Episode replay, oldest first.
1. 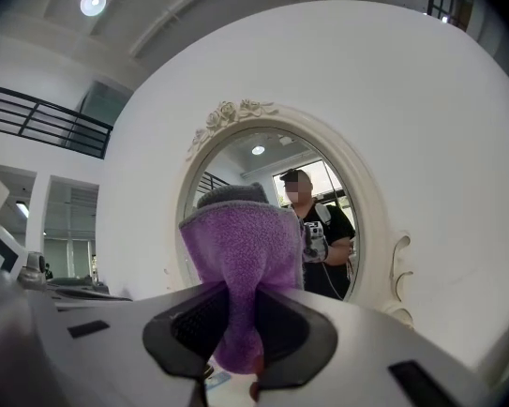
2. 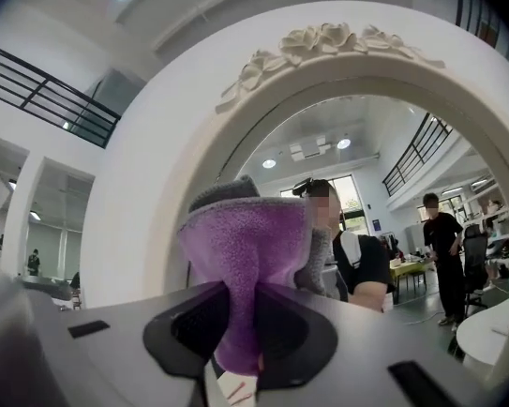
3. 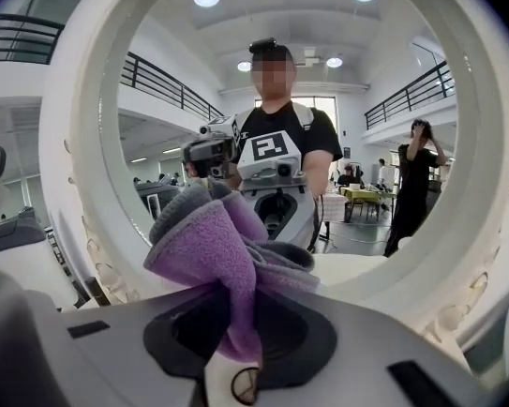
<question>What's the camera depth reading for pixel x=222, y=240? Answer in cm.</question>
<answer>About 9 centimetres</answer>
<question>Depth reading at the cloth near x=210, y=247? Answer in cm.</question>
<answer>About 9 centimetres</answer>
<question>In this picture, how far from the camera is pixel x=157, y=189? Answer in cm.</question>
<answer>About 71 centimetres</answer>
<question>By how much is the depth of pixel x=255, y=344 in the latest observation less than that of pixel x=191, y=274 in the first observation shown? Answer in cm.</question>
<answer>28 centimetres</answer>
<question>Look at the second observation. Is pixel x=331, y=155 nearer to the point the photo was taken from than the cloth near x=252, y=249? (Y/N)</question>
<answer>N</answer>
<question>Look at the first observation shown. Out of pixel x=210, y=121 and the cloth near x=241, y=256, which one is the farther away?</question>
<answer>Pixel x=210, y=121</answer>
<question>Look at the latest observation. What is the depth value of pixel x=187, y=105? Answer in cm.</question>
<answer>About 314 centimetres</answer>
